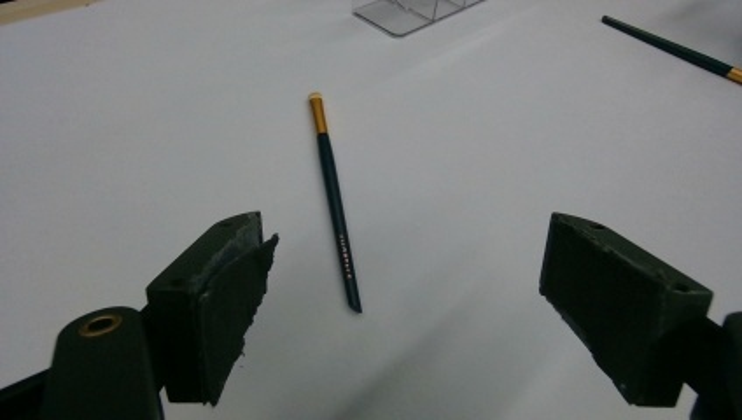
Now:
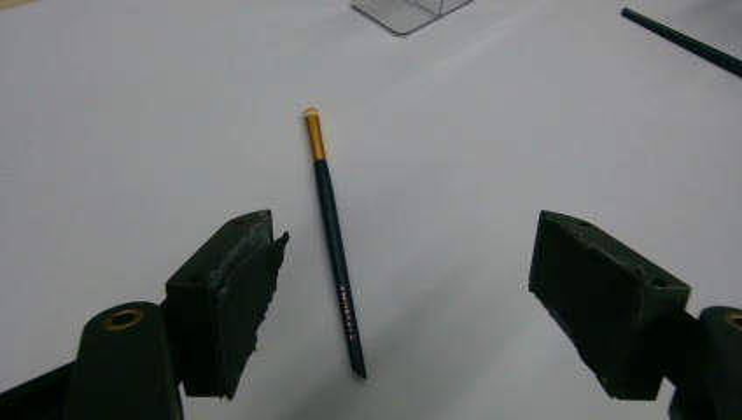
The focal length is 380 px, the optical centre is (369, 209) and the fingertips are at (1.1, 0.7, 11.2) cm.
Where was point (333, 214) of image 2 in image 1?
[336, 189]
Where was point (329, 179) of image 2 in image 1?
[331, 152]
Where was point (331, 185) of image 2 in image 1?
[332, 158]
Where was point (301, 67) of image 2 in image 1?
[307, 61]
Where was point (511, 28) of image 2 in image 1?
[500, 32]
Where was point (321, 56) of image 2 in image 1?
[324, 53]
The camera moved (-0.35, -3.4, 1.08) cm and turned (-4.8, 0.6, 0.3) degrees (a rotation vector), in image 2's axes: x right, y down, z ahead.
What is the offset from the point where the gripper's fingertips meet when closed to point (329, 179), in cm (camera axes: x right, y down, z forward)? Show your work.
In image 1: (331, 152)
Lens distortion: small
Without the rotation = (331, 152) rotated by (4.8, -0.6, -0.3) degrees = (326, 119)
Disparity in y = 119 - 179 = -60 px
Pixels from centre = 119 - 209 = -90 px
Depth = (focal length × move down - pixels from centre × move ahead) / disparity = (380 × (-3.4) - (-90) × 1.08) / (-60) = (-1292 - (-97.2)) / (-60) = -1194.8 / (-60) = 19.9 cm
Right of the camera = (x - centre x) × depth / focal length = (329 - 369) × 19.9 / 380 = -2.1 cm
Down from the camera = (y - centre y) × depth / focal length = (179 - 209) × 19.9 / 380 = -1.6 cm
From the fingertips = (right, down, depth) - fingertips = (-2.1, -1.6, 19.9) - (1.1, 0.7, 11.2) = (-3.2, -2.3, 8.7) cm
Between the fingers? no
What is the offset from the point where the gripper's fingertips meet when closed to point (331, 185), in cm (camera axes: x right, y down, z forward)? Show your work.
In image 1: (332, 158)
Lens distortion: small
Without the rotation = (332, 158) rotated by (4.8, -0.6, -0.3) degrees = (327, 125)
Disparity in y = 125 - 185 = -60 px
Pixels from centre = 125 - 209 = -84 px
Depth = (focal length × move down - pixels from centre × move ahead) / disparity = (380 × (-3.4) - (-84) × 1.08) / (-60) = (-1292 - (-90.72)) / (-60) = -1201.28 / (-60) = 20.0 cm
Right of the camera = (x - centre x) × depth / focal length = (331 - 369) × 20.0 / 380 = -2.0 cm
Down from the camera = (y - centre y) × depth / focal length = (185 - 209) × 20.0 / 380 = -1.3 cm
From the fingertips = (right, down, depth) - fingertips = (-2.0, -1.3, 20.0) - (1.1, 0.7, 11.2) = (-3.1, -2.0, 8.8) cm
Between the fingers? no
